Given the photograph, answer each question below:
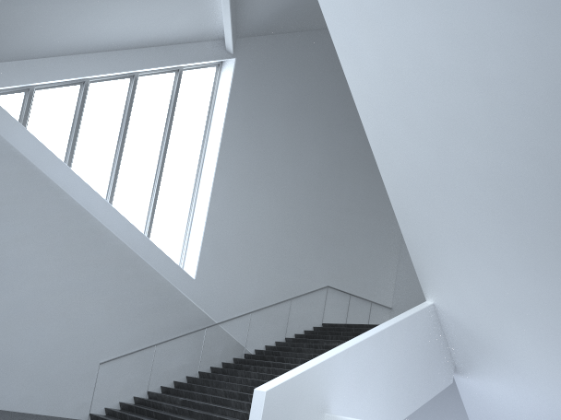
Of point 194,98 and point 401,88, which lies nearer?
point 401,88

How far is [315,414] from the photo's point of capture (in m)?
13.3

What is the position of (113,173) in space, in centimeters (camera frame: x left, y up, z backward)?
(387, 85, -1892)

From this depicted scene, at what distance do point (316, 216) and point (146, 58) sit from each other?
7.20 m

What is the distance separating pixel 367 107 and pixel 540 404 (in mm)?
6908

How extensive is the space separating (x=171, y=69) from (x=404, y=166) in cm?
795

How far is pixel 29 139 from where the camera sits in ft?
54.8

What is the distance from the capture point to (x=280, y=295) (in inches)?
880

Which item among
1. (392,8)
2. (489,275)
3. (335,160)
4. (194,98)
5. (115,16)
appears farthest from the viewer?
(335,160)

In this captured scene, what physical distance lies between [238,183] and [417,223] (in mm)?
6827

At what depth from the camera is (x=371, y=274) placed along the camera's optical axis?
2556 centimetres

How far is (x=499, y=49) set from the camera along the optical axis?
10.9 metres

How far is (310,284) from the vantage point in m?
23.3

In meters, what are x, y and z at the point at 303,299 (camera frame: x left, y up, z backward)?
(-0.63, -2.55, -23.09)

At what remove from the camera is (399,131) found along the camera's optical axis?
1409 centimetres

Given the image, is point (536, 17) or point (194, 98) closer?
point (536, 17)

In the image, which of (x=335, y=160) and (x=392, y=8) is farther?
(x=335, y=160)

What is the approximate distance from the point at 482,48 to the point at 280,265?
12.1 m

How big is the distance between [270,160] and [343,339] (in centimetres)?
518

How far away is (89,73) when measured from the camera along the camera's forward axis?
58.7 ft

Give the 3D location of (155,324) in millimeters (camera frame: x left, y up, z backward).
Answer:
(2946, -2705, -19037)

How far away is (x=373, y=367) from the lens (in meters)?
15.0

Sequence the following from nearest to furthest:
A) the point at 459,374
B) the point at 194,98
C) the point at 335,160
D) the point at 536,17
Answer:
the point at 536,17 → the point at 459,374 → the point at 194,98 → the point at 335,160
